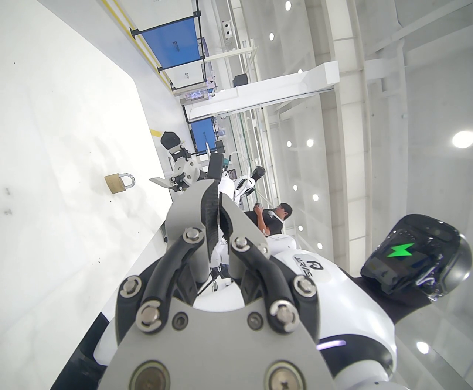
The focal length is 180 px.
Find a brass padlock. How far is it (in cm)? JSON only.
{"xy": [114, 180], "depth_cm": 41.0}
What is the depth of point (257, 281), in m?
0.077
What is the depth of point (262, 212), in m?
2.353
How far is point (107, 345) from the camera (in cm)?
35.6
